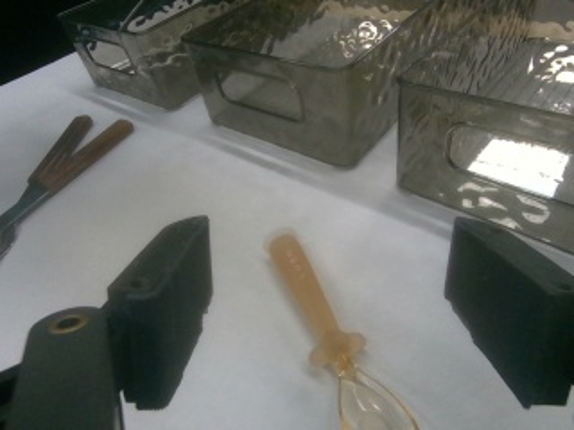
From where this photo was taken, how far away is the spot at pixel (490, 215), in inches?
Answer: 8.6 inches
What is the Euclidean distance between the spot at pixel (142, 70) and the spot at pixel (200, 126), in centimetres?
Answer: 7.7 centimetres
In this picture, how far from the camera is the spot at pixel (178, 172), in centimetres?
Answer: 31.0 centimetres
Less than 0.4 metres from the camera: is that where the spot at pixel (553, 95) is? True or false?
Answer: true
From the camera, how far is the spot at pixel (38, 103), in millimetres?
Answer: 444 millimetres
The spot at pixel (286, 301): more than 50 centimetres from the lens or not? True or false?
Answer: false
